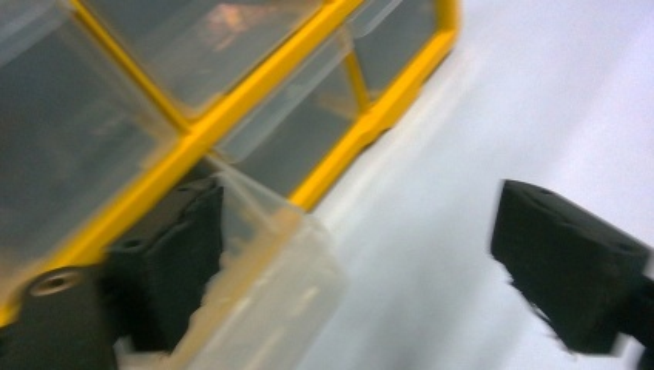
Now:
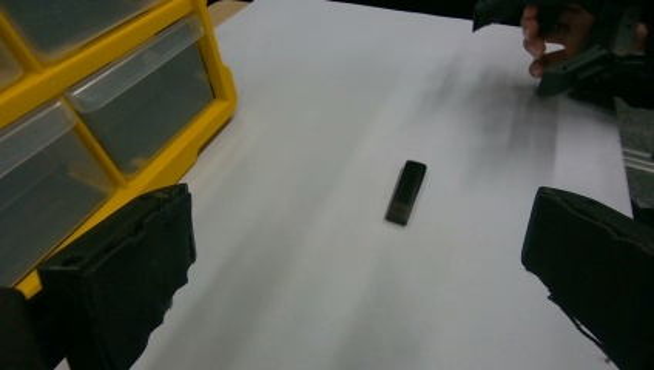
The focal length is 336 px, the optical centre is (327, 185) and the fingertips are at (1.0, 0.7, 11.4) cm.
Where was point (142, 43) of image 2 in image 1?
out of view
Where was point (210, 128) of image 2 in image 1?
[436, 59]
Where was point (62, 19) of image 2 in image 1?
out of view
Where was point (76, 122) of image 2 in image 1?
[351, 48]
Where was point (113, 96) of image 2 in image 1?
[378, 22]
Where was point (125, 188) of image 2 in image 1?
[368, 114]
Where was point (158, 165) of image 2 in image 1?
[395, 92]
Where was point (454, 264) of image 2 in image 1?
out of view
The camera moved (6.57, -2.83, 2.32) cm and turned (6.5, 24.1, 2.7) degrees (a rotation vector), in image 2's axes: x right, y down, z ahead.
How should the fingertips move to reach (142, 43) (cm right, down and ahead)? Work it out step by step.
Match in image 1: out of view, so can't triangulate
Depth by eye ~ 22.6 cm
Right of the camera = (x - centre x) * depth / focal length = (142 - 327) * 22.6 / 336 = -12.4 cm
Down from the camera = (y - centre y) * depth / focal length = (43 - 185) * 22.6 / 336 = -9.6 cm
Offset = (right, down, depth) - fingertips = (-12.4, -9.6, 22.6) - (1.0, 0.7, 11.4) = (-13.4, -10.3, 11.2) cm
Would closing now pinch that exact spot? no
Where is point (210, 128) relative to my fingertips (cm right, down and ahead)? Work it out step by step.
Match in image 1: (436, 59)
Lens distortion: small
With the camera's turn undone = (436, 59) rotated by (-6.5, -24.1, -2.7) degrees = (285, 104)
Parallax in x = 285 - 210 = 75 px
Pixels from centre = 285 - 327 = -42 px
Depth = (focal length * move right - pixels from centre * move ahead) / parallax = (336 * 6.57 - (-42) * 2.32) / 75 = (2207.52 - (-97.44)) / 75 = 2304.96 / 75 = 30.7 cm
Right of the camera = (x - centre x) * depth / focal length = (210 - 327) * 30.7 / 336 = -10.7 cm
Down from the camera = (y - centre y) * depth / focal length = (128 - 185) * 30.7 / 336 = -5.2 cm
Offset = (right, down, depth) - fingertips = (-10.7, -5.2, 30.7) - (1.0, 0.7, 11.4) = (-11.7, -5.9, 19.3) cm
Would closing now pinch that exact spot? no
